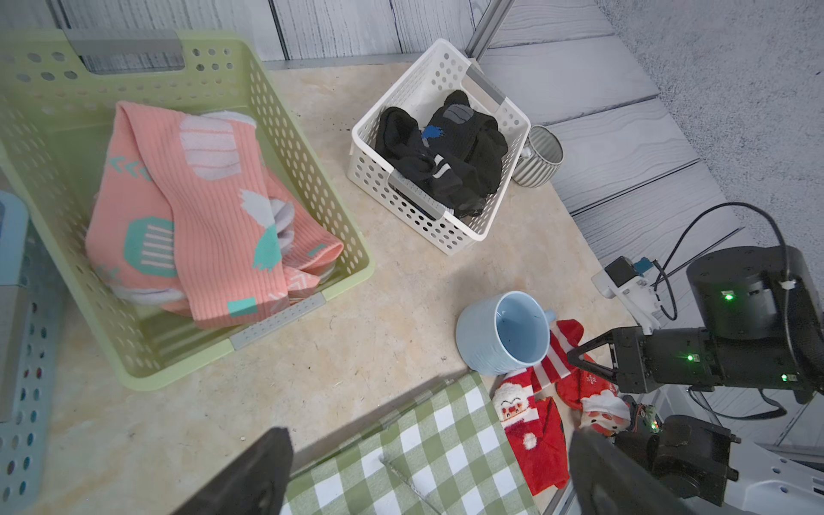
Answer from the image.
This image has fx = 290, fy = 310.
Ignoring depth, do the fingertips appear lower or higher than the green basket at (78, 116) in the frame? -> lower
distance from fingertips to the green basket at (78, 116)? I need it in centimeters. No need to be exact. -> about 44 centimeters
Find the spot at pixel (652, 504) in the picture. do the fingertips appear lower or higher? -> higher
